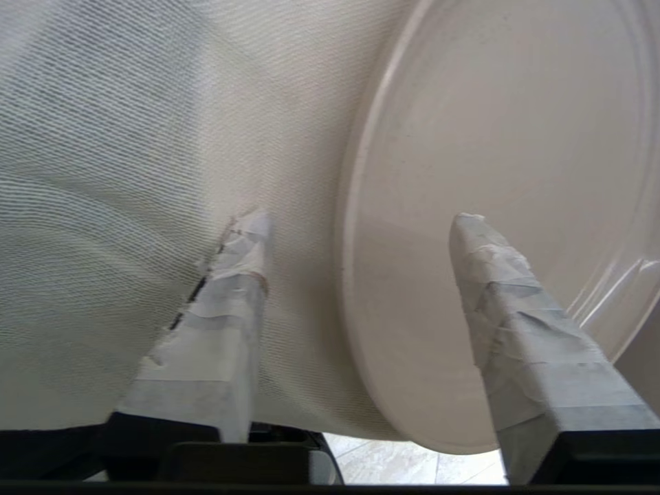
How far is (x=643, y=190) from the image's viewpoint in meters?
0.221

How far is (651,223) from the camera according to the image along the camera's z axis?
22.7 centimetres

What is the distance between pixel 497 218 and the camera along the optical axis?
0.191 m

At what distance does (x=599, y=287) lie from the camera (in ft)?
0.758

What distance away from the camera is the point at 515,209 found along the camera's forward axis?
0.193 m
